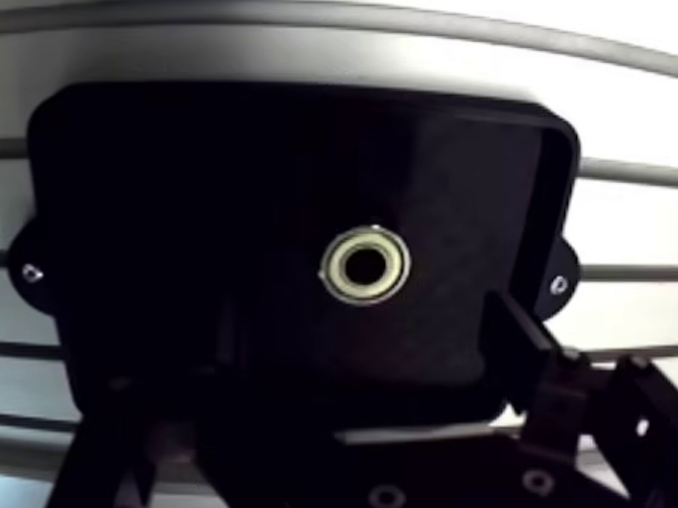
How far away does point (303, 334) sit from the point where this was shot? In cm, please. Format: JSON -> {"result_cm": 23.7}
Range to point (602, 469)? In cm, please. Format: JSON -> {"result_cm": 31.5}
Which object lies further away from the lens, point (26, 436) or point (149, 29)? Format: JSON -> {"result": "point (26, 436)"}
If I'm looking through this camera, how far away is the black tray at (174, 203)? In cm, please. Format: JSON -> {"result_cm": 20.4}
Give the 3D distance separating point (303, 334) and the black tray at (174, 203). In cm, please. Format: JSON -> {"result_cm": 7.7}
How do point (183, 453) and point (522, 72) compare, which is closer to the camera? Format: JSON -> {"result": "point (183, 453)"}
